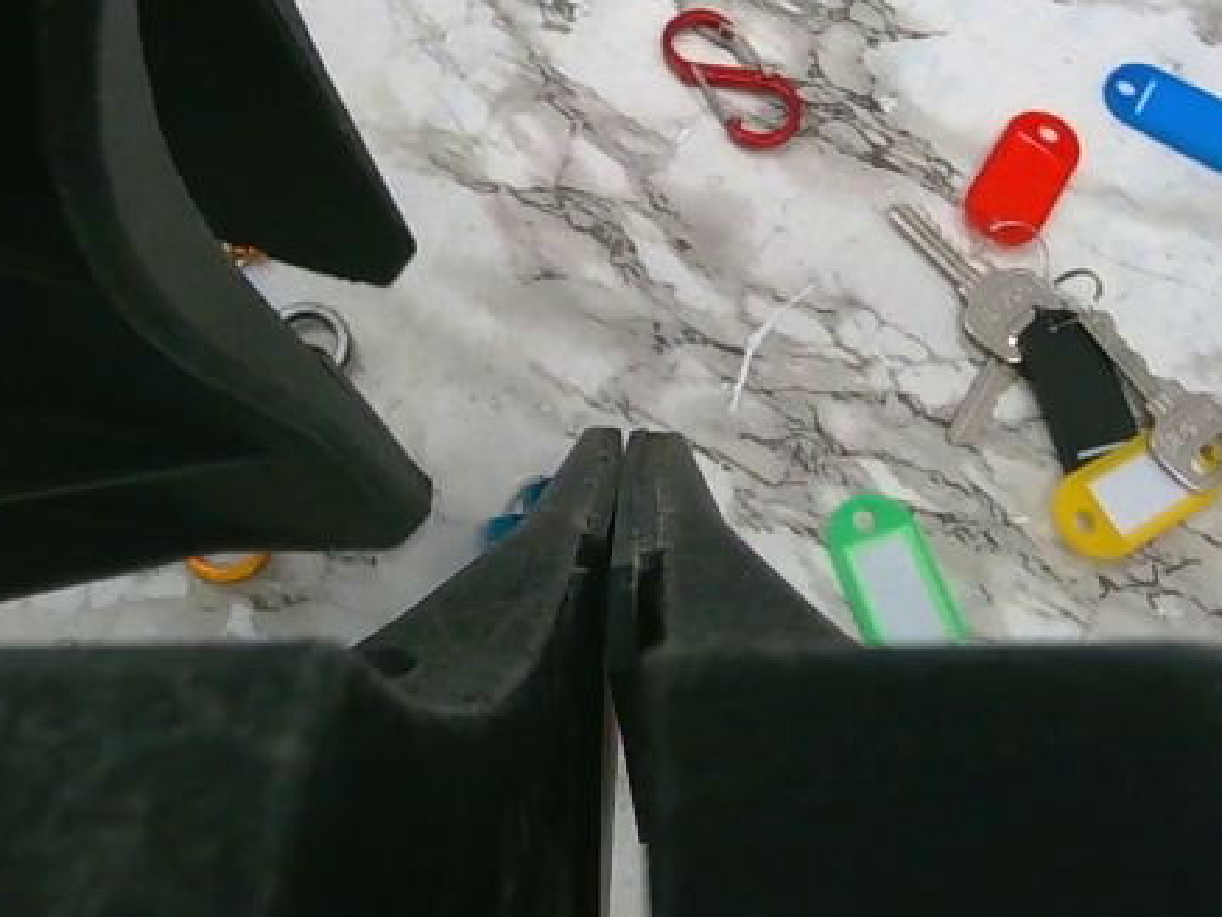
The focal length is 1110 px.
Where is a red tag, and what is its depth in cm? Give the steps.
Location: (1030, 163)
Endpoints: (988, 159), (1057, 197)
Span in the image = sqrt((1057 - 988)^2 + (197 - 159)^2) = 79 px
Actual span ≈ 2.1 cm
Depth = focal length * actual span / span in the image = 1110 * 2.1 / 79 = 29.5 cm
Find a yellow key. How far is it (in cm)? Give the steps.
Location: (1117, 504)
Endpoints: (1109, 453), (1158, 535)
Span in the image = sqrt((1158 - 1109)^2 + (535 - 453)^2) = 96 px
Actual span ≈ 2.2 cm
Depth = focal length * actual span / span in the image = 1110 * 2.2 / 96 = 25.4 cm
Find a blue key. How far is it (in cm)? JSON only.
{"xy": [1150, 99], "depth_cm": 31.7}
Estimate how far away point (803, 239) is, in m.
0.295
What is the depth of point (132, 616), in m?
0.249
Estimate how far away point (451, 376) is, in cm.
27.5
